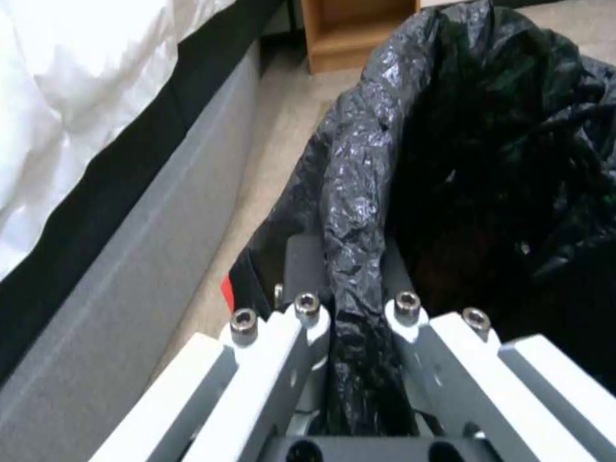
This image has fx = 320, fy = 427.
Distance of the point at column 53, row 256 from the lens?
The camera's distance to the point at column 53, row 256 comes out to 36.1 centimeters.
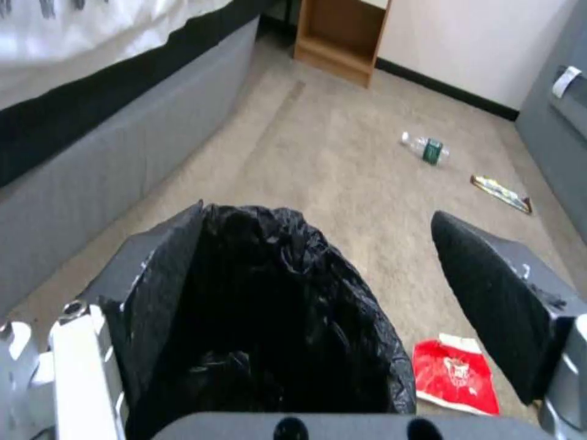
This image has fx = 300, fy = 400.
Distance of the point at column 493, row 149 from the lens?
The camera's distance to the point at column 493, row 149 comes out to 132.0 centimeters.
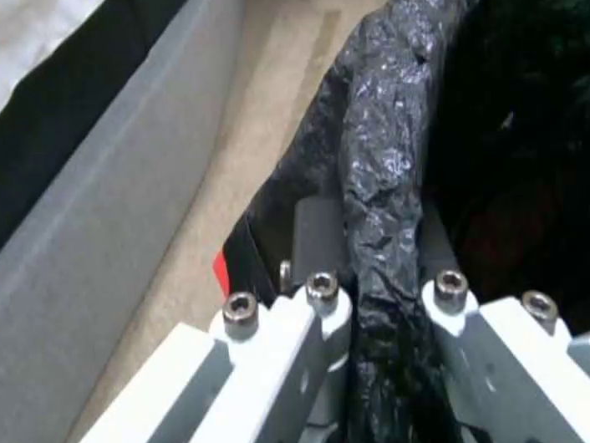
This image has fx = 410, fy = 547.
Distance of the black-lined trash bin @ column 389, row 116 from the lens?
The camera's distance to the black-lined trash bin @ column 389, row 116 comes out to 10.7 centimeters.
